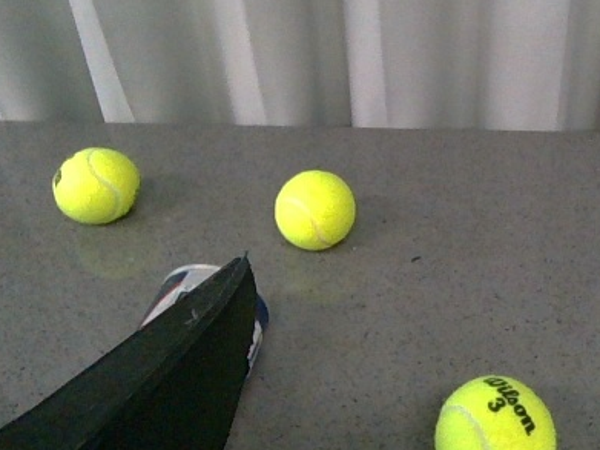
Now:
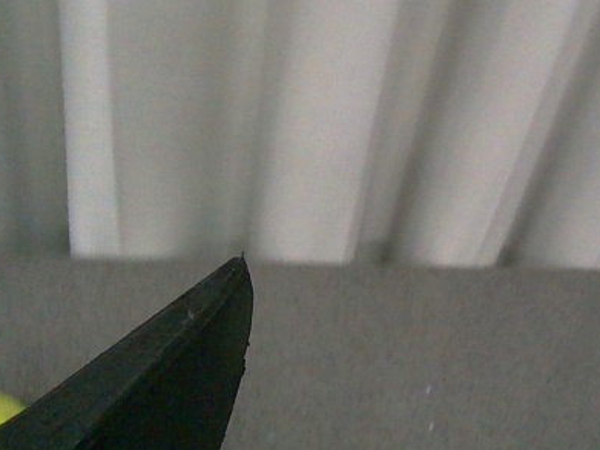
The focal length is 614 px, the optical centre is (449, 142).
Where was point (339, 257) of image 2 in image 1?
[552, 125]
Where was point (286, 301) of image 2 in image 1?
[512, 152]
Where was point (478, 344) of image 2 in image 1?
out of view
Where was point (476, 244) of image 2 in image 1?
out of view
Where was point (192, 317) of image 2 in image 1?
on the gripper
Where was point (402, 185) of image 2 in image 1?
out of view
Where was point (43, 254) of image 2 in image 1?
[337, 126]
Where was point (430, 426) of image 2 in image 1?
out of view
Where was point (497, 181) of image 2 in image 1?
out of view
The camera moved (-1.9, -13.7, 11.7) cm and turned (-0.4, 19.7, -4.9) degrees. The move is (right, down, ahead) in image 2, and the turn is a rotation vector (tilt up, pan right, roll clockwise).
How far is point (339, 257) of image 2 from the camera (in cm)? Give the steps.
Match in image 1: (552, 125)
Lens distortion: small
Corrected for the turn = (552, 125) rotated by (0.4, -19.7, 4.9) degrees = (340, 120)
Parallax in y = 120 - 257 = -137 px
Pixels from centre = 120 - 142 = -22 px
Depth = (focal length * move down - pixels from centre * move ahead) / parallax = (614 * (-13.7) - (-22) * 11.7) / (-137) = (-8411.8 - (-257.4)) / (-137) = -8154.4 / (-137) = 59.5 cm
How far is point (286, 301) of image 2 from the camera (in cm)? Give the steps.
Match in image 1: (512, 152)
Lens distortion: small
Corrected for the turn = (512, 152) rotated by (0.4, -19.7, 4.9) degrees = (297, 144)
Parallax in y = 144 - 301 = -157 px
Pixels from centre = 144 - 142 = 2 px
Depth = (focal length * move down - pixels from centre * move ahead) / parallax = (614 * (-13.7) - 2 * 11.7) / (-157) = (-8411.8 - 23.4) / (-157) = -8435.2 / (-157) = 53.7 cm
